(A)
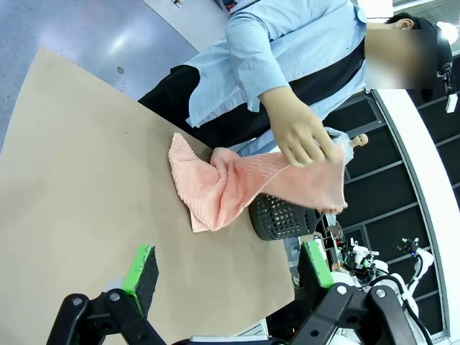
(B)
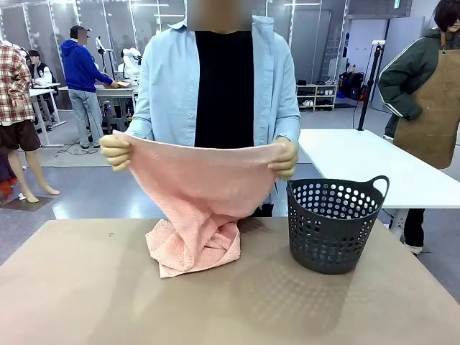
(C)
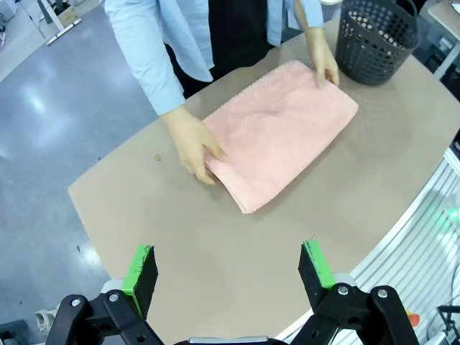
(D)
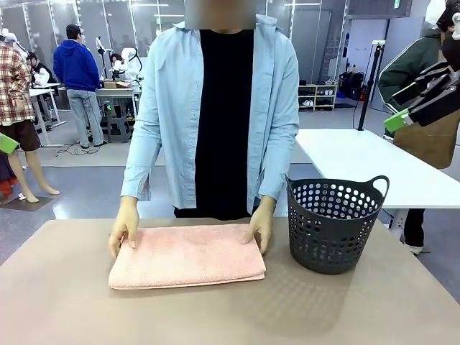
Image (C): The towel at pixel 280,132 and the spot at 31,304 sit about 189.2 centimeters from each other.
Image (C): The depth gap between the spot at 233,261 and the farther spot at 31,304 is 71.7 centimeters.
